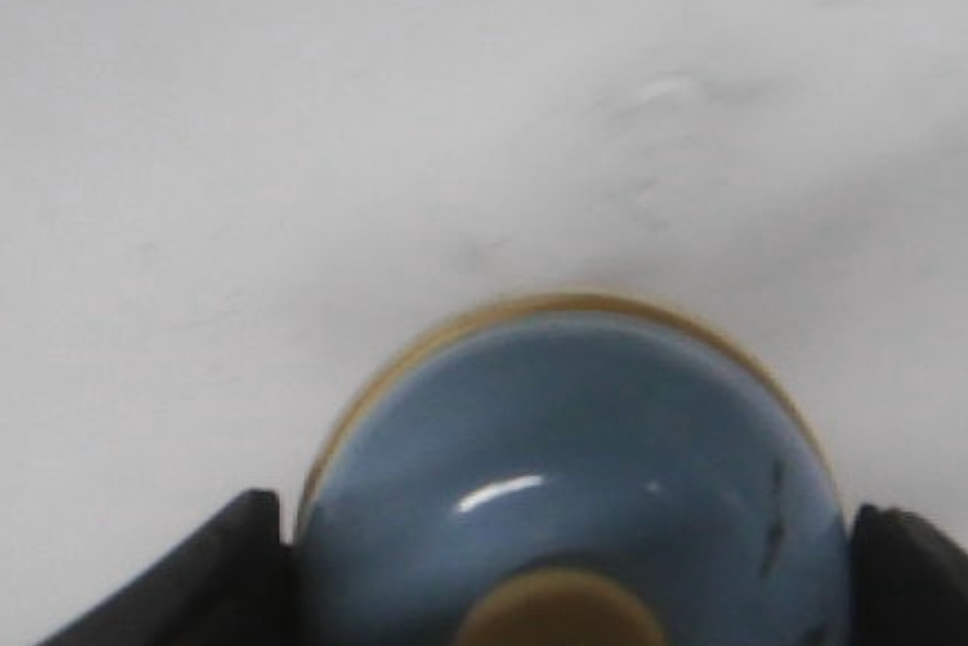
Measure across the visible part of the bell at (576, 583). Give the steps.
Physical size ≈ 5.4 cm
Edge pixels: (299, 596), (847, 571)
Apparent size = √((847 - 299)² + (596 - 571)²) = 549 px
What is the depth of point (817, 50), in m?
0.191
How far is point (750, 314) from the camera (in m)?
0.190
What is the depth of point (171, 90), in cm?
19.3
